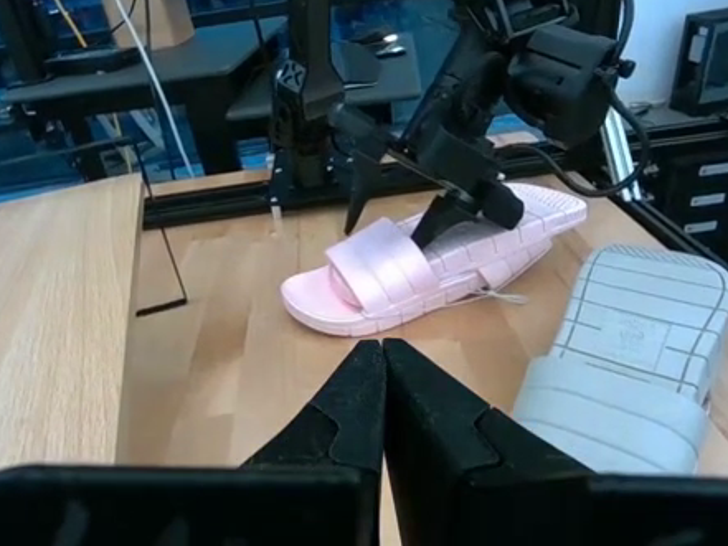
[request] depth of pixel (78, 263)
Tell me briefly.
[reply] Pixel (78, 263) sits about 0.339 metres away.
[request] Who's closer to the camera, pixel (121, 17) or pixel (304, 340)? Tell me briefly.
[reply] Should be pixel (304, 340).
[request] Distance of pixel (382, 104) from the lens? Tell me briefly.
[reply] Approximately 0.917 metres.
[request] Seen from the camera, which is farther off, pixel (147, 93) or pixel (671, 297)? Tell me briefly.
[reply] My answer is pixel (147, 93).
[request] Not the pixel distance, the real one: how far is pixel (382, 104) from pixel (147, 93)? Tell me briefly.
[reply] Best guess: 0.417 metres.
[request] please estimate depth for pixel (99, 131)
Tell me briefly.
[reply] 1.011 metres from the camera.
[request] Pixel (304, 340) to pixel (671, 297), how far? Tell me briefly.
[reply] Estimated: 0.290 metres.
